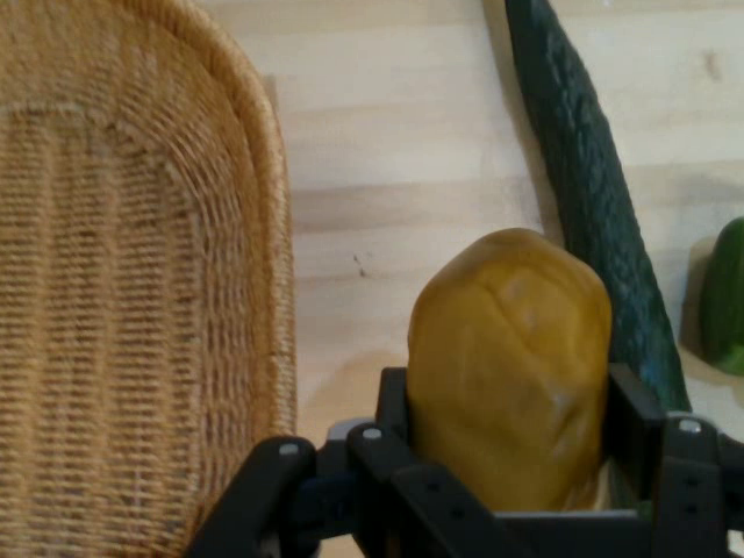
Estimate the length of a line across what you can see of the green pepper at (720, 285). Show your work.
True size ~ 6.9 cm
Endpoints: (720, 231), (720, 371)
Size in pixels = 371 - 231 = 140 px
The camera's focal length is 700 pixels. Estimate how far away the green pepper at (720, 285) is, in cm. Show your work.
Distance = focal length * true size / size in pixels = 700 * 6.9 / 140 = 34.5 cm
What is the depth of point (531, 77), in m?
0.38
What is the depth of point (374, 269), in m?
0.36
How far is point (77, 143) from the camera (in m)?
0.36
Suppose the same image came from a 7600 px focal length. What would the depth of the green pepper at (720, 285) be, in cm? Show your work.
Distance = focal length * true size / size in pixels = 7600 * 6.9 / 140 = 374.6 cm
